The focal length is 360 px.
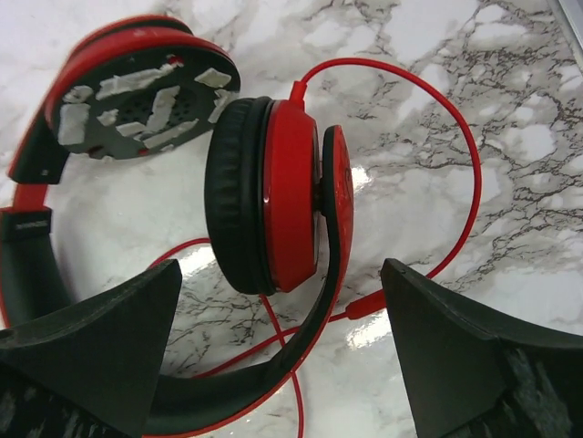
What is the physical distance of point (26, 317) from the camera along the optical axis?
0.180 m

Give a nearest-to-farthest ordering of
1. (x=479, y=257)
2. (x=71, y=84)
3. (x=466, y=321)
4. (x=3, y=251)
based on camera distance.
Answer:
1. (x=466, y=321)
2. (x=71, y=84)
3. (x=3, y=251)
4. (x=479, y=257)

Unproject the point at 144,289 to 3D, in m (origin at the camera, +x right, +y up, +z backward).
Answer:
(-0.047, -0.022, -0.112)

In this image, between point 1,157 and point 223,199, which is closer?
point 223,199

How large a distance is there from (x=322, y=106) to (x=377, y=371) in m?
0.161

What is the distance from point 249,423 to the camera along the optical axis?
0.697ft

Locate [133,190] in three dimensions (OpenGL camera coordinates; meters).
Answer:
(-0.096, 0.018, -0.214)

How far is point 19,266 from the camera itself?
182 mm

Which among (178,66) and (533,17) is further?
(533,17)

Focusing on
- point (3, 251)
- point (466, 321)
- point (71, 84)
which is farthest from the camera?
point (3, 251)

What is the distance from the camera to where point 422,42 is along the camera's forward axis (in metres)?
0.213

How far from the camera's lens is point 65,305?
0.643ft

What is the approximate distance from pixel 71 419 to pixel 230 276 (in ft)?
0.253

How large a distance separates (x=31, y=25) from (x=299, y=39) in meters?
0.163

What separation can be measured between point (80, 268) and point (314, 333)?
0.491 feet

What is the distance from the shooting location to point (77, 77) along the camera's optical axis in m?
0.128

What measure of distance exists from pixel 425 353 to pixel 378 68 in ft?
0.559

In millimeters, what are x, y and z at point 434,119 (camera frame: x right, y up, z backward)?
(84, 60, -212)

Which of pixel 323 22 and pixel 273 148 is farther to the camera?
pixel 323 22

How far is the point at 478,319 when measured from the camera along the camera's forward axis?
0.083m

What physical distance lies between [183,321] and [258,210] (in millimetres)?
116

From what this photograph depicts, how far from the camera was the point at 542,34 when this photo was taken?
0.212 meters

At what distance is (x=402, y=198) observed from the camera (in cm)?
21.2
